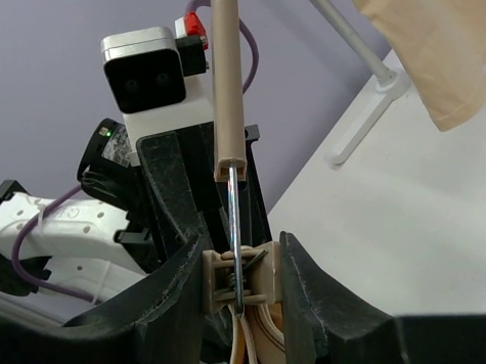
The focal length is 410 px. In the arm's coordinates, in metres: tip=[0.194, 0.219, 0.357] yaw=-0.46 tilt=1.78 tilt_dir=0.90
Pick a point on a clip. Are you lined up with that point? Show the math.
Clip: pixel (268, 275)
Where the gripper would land if lowered straight down: below the image
Offset right in the image: about 0.007 m
Offset up in the image: about -0.019 m, ignoring height (the point only appears above the landing spot because of the viewpoint)
Image right, in the arm's axes = (cos(yaw), sin(yaw)) = (cos(-0.46), sin(-0.46)) = (0.896, -0.444)
Image up, in the arm's axes = (-sin(yaw), cos(yaw)) = (0.444, 0.896)
Move = offset right * image right + offset up * image up = 0.007 * (0.896, -0.444) + (-0.019) * (0.444, 0.896) = (-0.002, -0.020) m
Target = tip + move = (0.194, 0.219) + (-0.002, -0.020) = (0.192, 0.199) m
Length of the move = sqrt((-0.002)^2 + (-0.020)^2) = 0.02010 m
Lined up (within 0.02 m)? 0.02010 >= 0.02, so no
